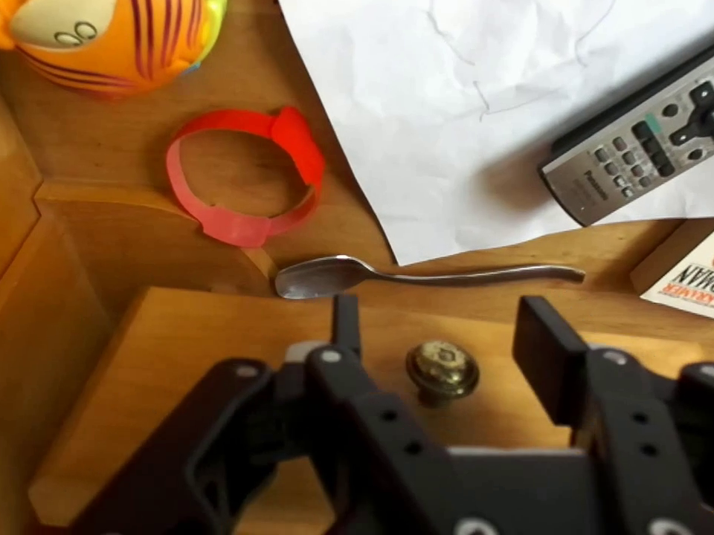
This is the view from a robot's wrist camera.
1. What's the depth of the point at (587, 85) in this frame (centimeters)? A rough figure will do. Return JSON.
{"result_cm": 27}
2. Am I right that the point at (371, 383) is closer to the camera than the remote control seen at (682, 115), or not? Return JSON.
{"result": true}
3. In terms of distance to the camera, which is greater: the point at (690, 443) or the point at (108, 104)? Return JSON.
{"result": "point at (108, 104)"}
